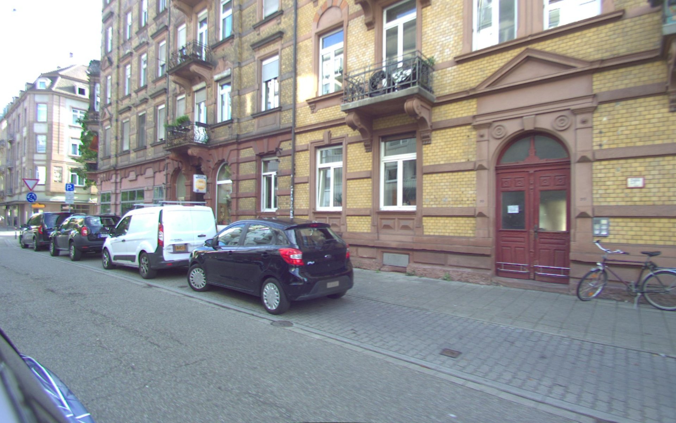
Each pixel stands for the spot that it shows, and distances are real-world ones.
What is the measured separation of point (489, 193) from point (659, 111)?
3140mm

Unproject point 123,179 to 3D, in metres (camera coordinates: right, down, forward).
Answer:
(-13.12, -1.88, 22.00)

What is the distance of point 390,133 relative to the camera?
32.1ft

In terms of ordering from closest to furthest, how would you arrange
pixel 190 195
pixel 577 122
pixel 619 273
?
pixel 619 273 → pixel 577 122 → pixel 190 195

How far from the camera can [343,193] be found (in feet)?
35.1

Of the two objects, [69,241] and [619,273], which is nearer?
[619,273]

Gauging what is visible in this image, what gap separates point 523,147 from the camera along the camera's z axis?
789cm

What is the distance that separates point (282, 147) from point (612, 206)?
9.52 m

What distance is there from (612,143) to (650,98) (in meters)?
0.90

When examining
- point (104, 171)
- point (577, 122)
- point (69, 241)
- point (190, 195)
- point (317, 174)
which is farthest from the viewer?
point (104, 171)

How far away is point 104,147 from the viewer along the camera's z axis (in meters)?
24.2

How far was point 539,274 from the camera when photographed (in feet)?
24.9

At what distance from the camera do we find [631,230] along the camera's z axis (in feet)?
21.1

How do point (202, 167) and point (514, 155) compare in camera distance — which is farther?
point (202, 167)

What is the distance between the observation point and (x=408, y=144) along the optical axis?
456 inches

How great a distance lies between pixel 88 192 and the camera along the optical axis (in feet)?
141

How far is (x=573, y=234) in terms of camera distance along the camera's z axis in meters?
7.22

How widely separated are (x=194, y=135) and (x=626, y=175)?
15901 millimetres

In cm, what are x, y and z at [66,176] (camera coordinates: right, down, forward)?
(-3144, -392, 4145)

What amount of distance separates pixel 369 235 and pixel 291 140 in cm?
446

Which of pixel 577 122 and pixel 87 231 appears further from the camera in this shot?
pixel 87 231

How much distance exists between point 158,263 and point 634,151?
10128 millimetres

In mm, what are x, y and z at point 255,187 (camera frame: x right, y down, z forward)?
(-2999, -872, 13594)
